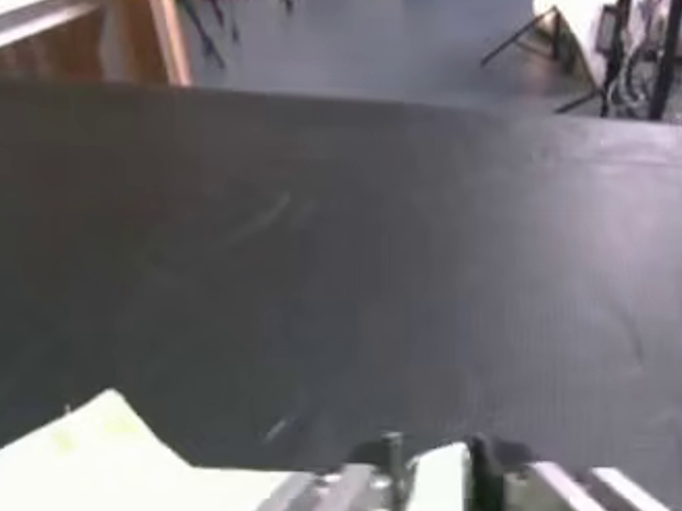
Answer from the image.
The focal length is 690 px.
> Pixel (233, 410) or pixel (443, 154): which one is farther away from the camera?
Options: pixel (233, 410) | pixel (443, 154)
pixel (443, 154)
> Pixel (107, 329) or pixel (454, 63): which one is farther away from the camera?
Options: pixel (107, 329) | pixel (454, 63)
pixel (454, 63)
> Pixel (572, 420) or pixel (152, 318): which one is farther away from the camera?
Options: pixel (572, 420) | pixel (152, 318)
pixel (152, 318)
> How much is the distance from pixel (107, 329) to pixel (61, 468)?
Options: 53mm | 77mm
77mm
> Depth of pixel (61, 468) from the viewer?
Options: 133mm | 233mm
233mm
